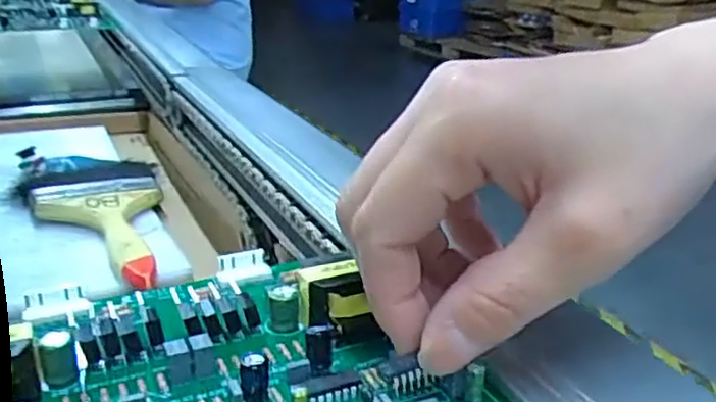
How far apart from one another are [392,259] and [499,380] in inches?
1.89

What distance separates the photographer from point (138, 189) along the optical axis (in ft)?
1.762

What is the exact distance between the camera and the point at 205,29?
1599mm

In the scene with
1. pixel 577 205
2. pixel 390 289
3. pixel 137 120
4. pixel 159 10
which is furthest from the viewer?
pixel 159 10

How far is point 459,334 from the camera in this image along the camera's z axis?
179 mm

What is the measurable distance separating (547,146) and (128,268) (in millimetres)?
319

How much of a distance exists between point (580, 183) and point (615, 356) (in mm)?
58

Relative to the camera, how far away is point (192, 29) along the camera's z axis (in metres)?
1.563

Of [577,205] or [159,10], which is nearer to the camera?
[577,205]

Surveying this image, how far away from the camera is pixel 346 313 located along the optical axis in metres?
0.219

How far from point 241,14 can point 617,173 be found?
1.601m

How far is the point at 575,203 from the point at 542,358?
2.06 inches

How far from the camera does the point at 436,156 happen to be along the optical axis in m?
0.167

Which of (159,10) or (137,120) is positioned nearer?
(137,120)

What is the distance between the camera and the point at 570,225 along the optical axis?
0.162 meters

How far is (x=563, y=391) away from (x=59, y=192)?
0.444 metres

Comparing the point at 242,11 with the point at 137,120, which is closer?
the point at 137,120

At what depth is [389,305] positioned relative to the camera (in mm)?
184

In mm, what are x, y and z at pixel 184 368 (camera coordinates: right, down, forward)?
(-51, 50, 197)

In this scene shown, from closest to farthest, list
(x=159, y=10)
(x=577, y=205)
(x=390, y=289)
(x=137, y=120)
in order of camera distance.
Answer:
(x=577, y=205) → (x=390, y=289) → (x=137, y=120) → (x=159, y=10)

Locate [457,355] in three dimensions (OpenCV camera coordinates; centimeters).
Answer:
(2.7, 4.2, 18.2)

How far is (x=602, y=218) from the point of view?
0.526 feet

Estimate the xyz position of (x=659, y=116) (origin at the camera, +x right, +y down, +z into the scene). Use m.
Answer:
(0.075, -0.021, 0.166)
